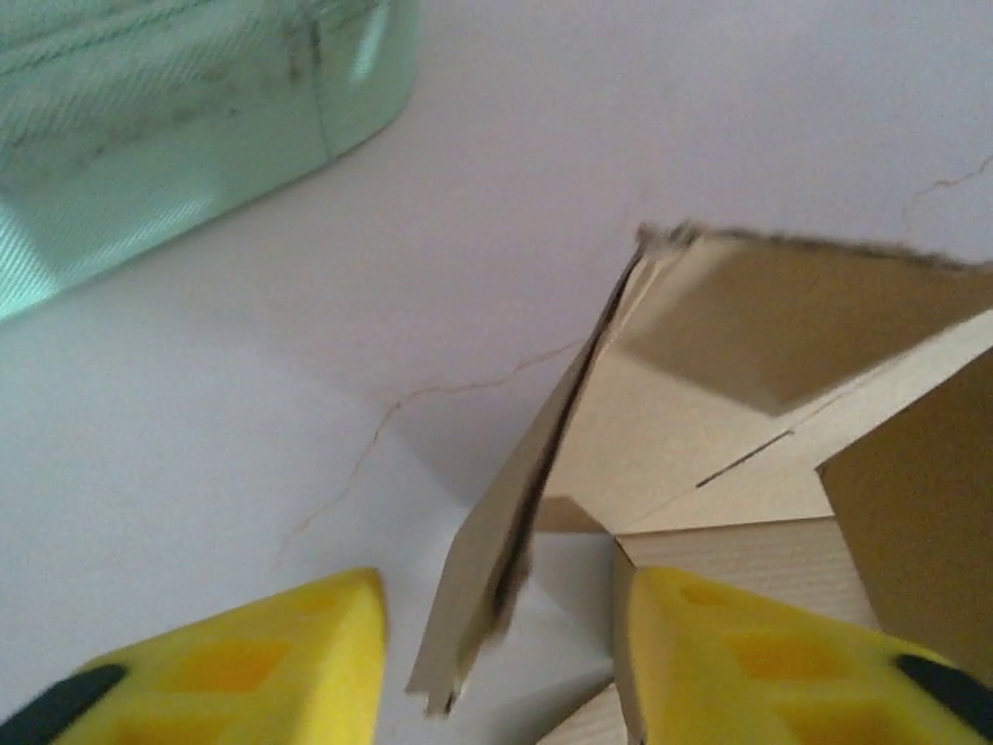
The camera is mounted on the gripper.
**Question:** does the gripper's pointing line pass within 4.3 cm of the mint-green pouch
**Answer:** No

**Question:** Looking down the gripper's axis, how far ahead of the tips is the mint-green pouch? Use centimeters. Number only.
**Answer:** 7.7

